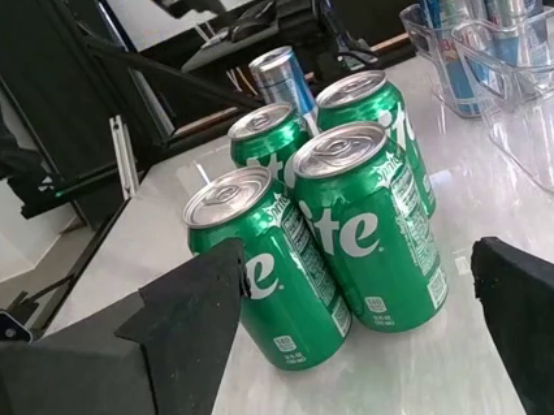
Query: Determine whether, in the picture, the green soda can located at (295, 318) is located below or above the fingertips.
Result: below
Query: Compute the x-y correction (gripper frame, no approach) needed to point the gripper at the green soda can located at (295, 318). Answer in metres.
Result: 0.024 m left, 0.099 m down
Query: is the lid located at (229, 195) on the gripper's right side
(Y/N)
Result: N
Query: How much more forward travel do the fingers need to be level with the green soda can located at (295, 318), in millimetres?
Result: 100 mm
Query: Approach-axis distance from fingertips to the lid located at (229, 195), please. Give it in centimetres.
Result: 11.5 cm
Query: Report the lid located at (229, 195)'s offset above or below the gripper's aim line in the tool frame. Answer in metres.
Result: 0.031 m down
